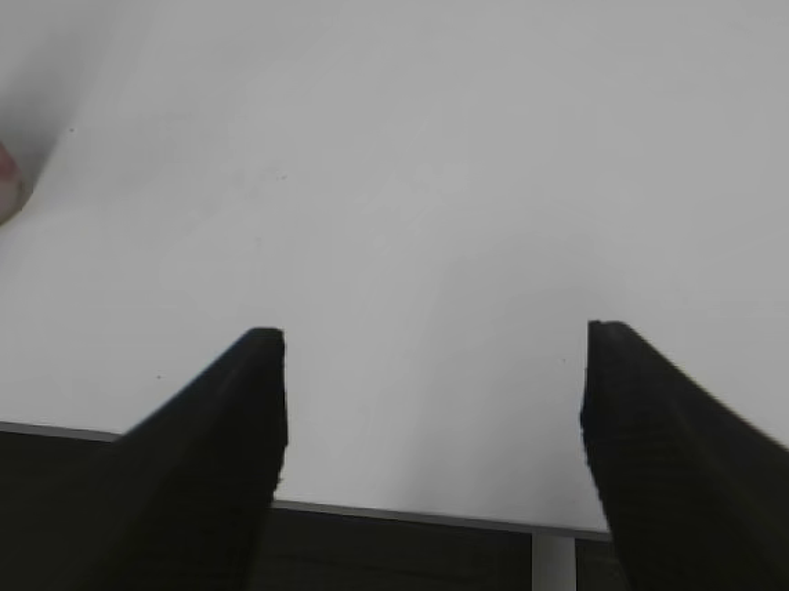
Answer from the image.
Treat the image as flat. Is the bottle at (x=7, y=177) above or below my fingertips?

above

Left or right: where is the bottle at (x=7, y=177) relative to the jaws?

left

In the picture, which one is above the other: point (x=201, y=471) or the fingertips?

the fingertips

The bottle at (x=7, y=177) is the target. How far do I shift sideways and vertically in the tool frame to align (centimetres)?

left by 26.1 centimetres, down by 7.0 centimetres

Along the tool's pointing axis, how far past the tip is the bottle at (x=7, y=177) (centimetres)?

30.7 centimetres

